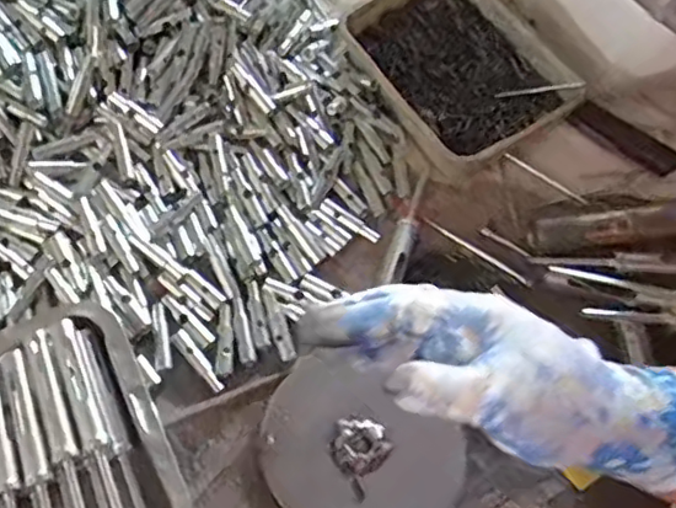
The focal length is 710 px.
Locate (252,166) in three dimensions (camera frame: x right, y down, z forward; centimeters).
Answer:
(-6.8, -6.9, 55.3)

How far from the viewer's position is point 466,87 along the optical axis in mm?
603

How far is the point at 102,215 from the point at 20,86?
129mm

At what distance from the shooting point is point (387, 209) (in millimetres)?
561

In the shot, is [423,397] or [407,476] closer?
[423,397]

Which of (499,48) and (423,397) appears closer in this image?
(423,397)

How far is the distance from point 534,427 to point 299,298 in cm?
22.9

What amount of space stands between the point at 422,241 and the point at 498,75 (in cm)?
15.9

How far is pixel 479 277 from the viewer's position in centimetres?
54.7

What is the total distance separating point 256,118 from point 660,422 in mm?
362

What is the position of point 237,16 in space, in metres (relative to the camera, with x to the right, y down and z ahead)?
(-0.084, -0.198, 0.581)

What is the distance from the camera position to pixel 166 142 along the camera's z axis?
553 millimetres

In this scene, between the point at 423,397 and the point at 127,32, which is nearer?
the point at 423,397

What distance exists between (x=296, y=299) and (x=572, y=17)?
325 millimetres

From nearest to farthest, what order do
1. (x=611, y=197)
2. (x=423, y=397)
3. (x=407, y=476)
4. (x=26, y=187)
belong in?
(x=423, y=397) < (x=407, y=476) < (x=26, y=187) < (x=611, y=197)

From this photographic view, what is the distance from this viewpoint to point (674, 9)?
557 mm

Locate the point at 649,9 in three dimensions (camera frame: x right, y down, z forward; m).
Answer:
(0.222, -0.179, 0.559)

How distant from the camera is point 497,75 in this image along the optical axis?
607 millimetres

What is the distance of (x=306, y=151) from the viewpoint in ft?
1.862

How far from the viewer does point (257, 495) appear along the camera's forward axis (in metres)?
0.449

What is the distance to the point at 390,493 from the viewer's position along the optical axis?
456 millimetres

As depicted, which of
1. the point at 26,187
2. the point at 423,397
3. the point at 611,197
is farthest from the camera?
the point at 611,197

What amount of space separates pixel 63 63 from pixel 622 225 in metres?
0.446
